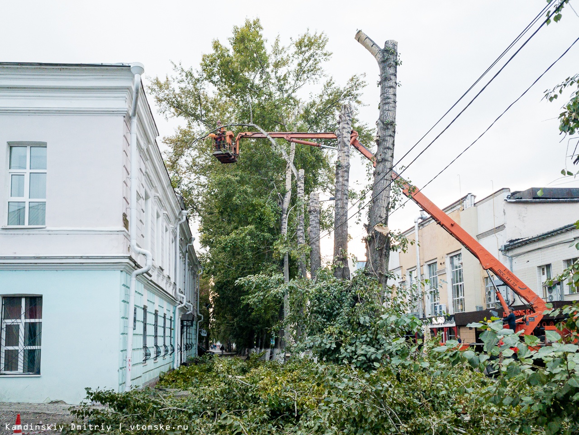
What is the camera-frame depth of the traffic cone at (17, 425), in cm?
717.6
